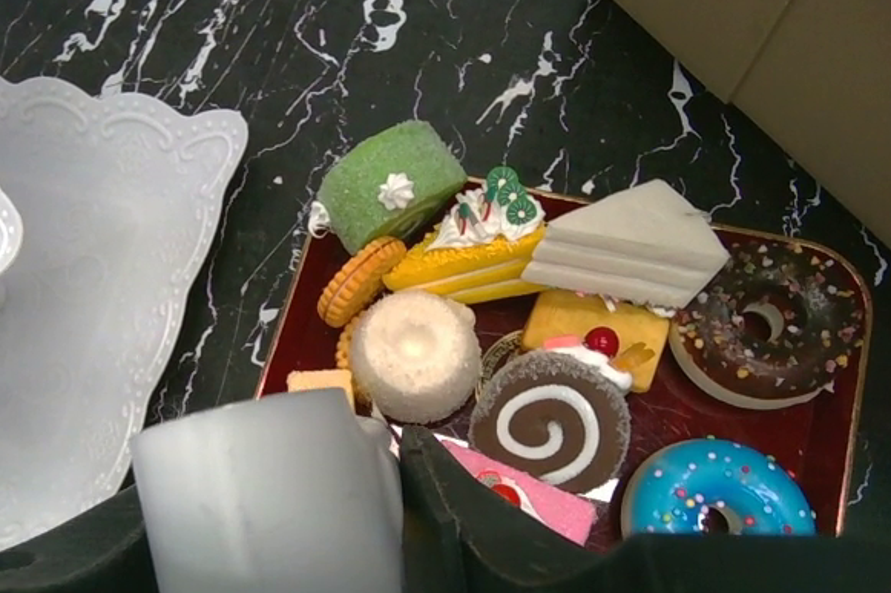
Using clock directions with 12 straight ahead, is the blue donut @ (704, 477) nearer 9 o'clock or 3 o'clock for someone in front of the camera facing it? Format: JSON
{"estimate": "9 o'clock"}

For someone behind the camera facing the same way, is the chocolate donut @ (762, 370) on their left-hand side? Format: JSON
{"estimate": "no"}

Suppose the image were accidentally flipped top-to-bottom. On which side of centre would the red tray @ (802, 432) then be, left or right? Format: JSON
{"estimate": "right"}

